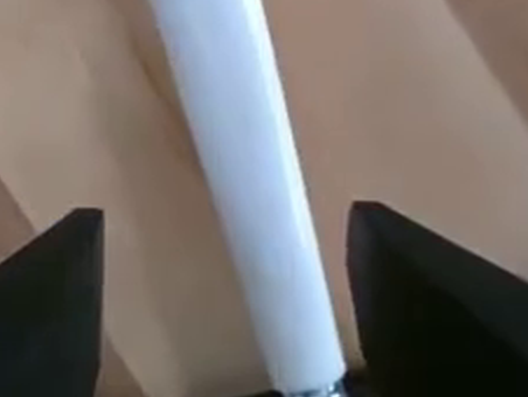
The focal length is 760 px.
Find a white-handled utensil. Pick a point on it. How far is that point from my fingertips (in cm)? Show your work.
Where the fingertips would meet: pixel (230, 238), depth ~ 10.9 cm
White-handled utensil: pixel (230, 190), depth ~ 13.1 cm
Ahead = object depth - fingertip depth = 13.1 - 10.9 = 2.2 cm
Right of the fingertips ~ 0.2 cm
Down from the fingertips ~ -0.5 cm
Straight-line distance = sqrt(ahead**2 + right**2 + down**2) = sqrt(2.2**2 + 0.2**2 + (-0.5)**2) = 2.3 cm
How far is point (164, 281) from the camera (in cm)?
14.6
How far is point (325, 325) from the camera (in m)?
0.134
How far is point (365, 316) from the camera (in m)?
0.097
